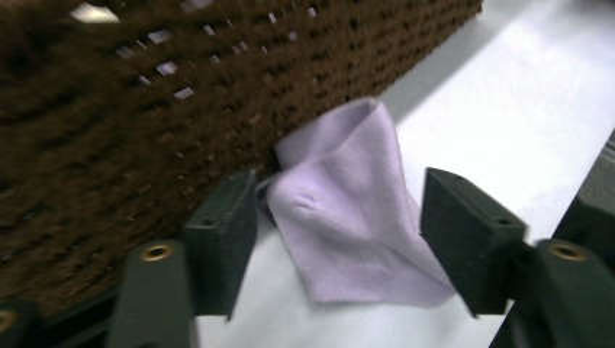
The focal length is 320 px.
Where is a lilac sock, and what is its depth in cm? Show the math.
Location: (338, 199)
Opposite edges: (315, 121), (380, 301)
Apparent span = √((380 − 315)² + (301 − 121)²) = 191 px
Actual span ≈ 9.3 cm
Depth = focal length × actual span / apparent span = 320 × 9.3 / 191 = 15.6 cm
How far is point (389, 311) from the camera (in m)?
0.140
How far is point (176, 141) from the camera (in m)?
0.114
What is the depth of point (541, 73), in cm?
23.5
